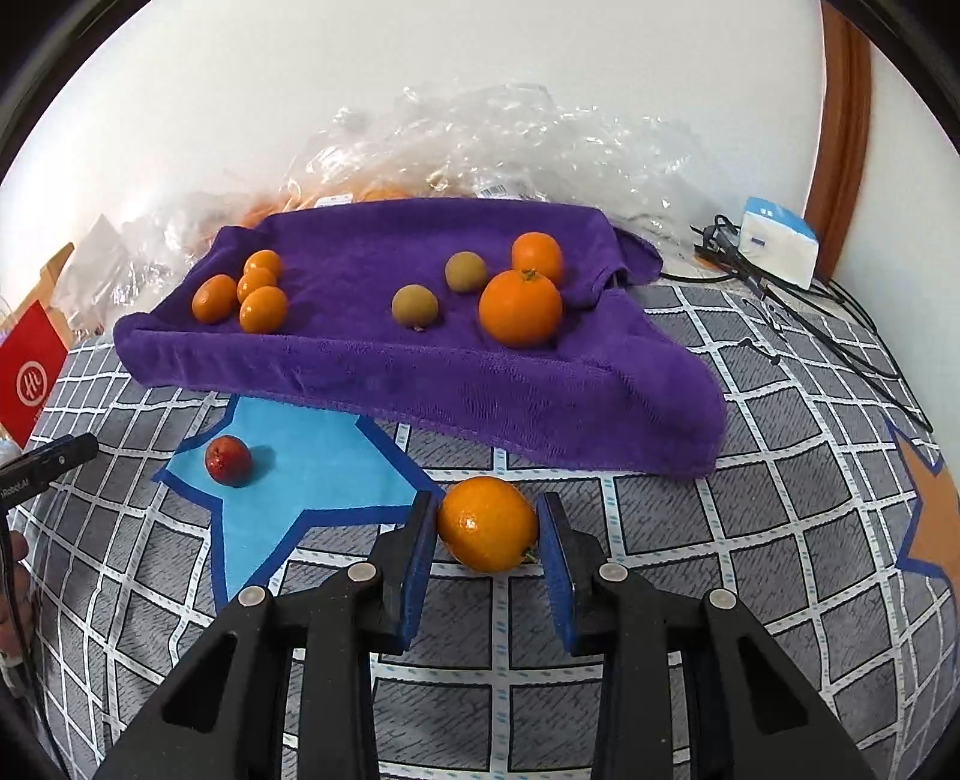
Tell me the width of the orange at [486, 522] in the real world. Tell me briefly.

Maybe 3.0 centimeters.

Estimate the camera's range to the purple towel at [431, 371]. Tell me briefly.

That's 14.1 centimeters.

hey which is further back, the small red fruit at [227, 459] or the white box at [777, 240]
Tell me briefly.

It's the white box.

